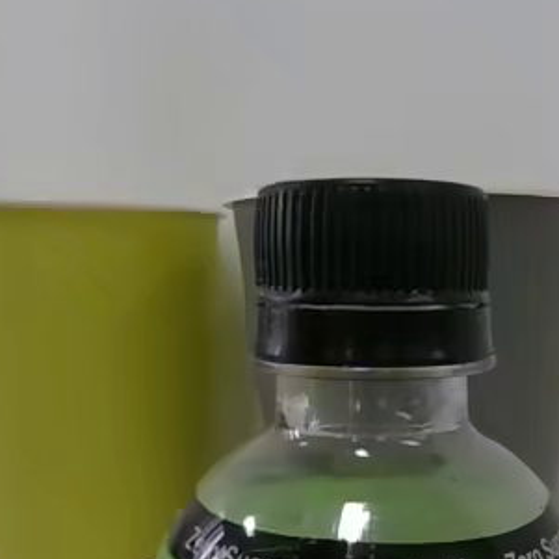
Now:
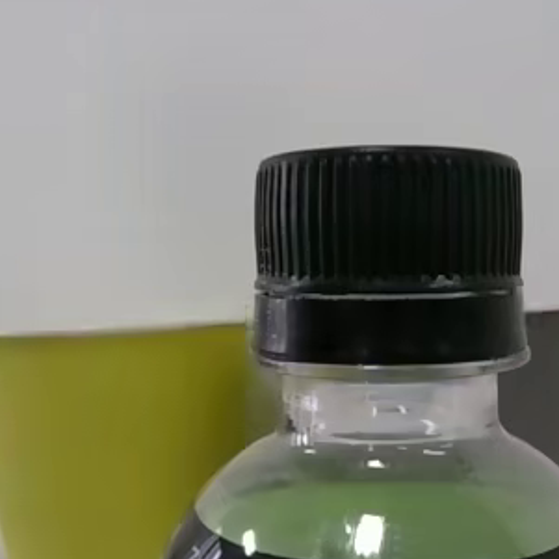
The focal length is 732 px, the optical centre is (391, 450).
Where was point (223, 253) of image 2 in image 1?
[190, 143]
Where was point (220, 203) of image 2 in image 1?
[188, 88]
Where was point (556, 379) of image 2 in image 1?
[521, 270]
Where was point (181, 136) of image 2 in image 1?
[148, 12]
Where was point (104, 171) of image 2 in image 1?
[66, 47]
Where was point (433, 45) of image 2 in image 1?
out of view
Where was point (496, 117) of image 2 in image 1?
[482, 9]
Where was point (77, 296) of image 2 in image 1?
[34, 183]
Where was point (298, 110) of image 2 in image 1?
out of view
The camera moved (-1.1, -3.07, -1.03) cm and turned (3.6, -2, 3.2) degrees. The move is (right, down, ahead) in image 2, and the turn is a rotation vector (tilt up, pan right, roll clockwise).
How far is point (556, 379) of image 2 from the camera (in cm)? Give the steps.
In image 1: (521, 270)
Lens distortion: small
Corrected for the turn = (521, 270) rotated by (-3.6, 2, -3.2) degrees = (537, 309)
Parallax in y = 309 - 379 = -70 px
Pixels from centre = 309 - 450 = -141 px
Depth = (focal length · move down - pixels from centre · move ahead) / parallax = (732 · (-3.07) - (-141) · (-1.03)) / (-70) = (-2247.24 - 145.23) / (-70) = -2392.47 / (-70) = 34.2 cm
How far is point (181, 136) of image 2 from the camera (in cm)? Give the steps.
In image 1: (148, 12)
Lens distortion: too large to triangulate
Estimated depth ≈ 53.3 cm
